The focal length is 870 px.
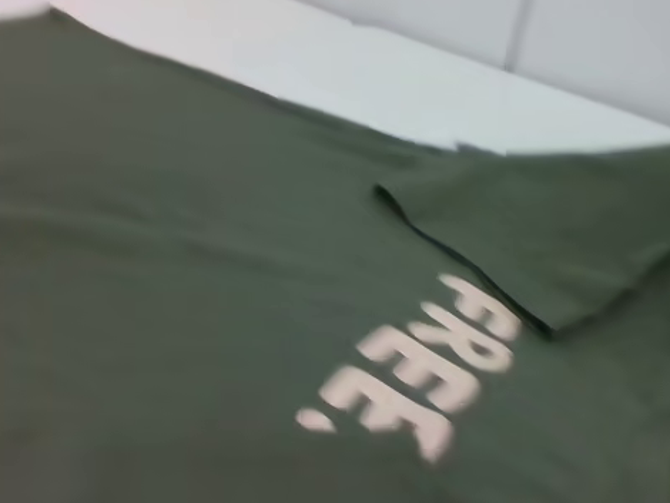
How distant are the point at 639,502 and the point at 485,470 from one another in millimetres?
64

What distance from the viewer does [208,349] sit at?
1.282ft

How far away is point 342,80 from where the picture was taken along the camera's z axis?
796mm

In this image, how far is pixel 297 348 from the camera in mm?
404

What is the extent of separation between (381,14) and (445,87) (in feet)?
0.66

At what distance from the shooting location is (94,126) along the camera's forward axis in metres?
0.59

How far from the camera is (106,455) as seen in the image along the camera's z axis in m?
0.32

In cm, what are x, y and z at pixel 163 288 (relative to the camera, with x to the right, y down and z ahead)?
(-8.4, 1.8, 42.7)

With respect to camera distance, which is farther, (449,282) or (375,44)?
(375,44)

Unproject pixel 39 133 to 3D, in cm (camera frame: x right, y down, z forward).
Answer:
(-19.0, -7.6, 56.8)

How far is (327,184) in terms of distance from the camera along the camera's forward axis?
56.7 centimetres

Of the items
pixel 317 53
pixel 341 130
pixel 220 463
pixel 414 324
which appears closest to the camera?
pixel 220 463

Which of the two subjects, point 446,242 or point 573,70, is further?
point 573,70

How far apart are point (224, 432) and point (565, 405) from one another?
0.525 feet

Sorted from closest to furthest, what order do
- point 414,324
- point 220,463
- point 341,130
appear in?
point 220,463
point 414,324
point 341,130

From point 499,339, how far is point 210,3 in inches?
24.77

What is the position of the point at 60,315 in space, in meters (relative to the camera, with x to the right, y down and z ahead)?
(-0.122, 0.029, 0.394)

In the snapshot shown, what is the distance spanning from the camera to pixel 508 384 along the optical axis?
1.339ft

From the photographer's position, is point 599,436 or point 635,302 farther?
point 635,302

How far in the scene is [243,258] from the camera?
468 mm

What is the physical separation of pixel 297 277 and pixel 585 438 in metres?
0.17

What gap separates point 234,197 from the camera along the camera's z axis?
532mm

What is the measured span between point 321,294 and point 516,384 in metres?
0.11
